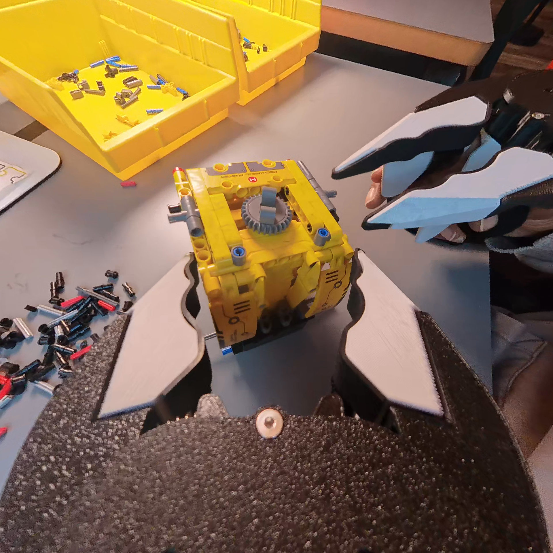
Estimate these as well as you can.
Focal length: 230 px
Out of the point at x=357, y=58 and the point at x=277, y=430, which is closer in?

Looks like the point at x=277, y=430.

Out of the point at x=17, y=447 and the point at x=469, y=201, which is closer in?

Looks like the point at x=469, y=201.

Out of the point at x=275, y=61 and the point at x=534, y=38, which is closer in?

Looks like the point at x=275, y=61.

Depth to the point at x=291, y=527, please. Roughly is fine.

Somewhere near 4 cm.

Distance from the point at x=17, y=447 to the point at x=277, y=430? Roughly is fine.

roughly 23 cm

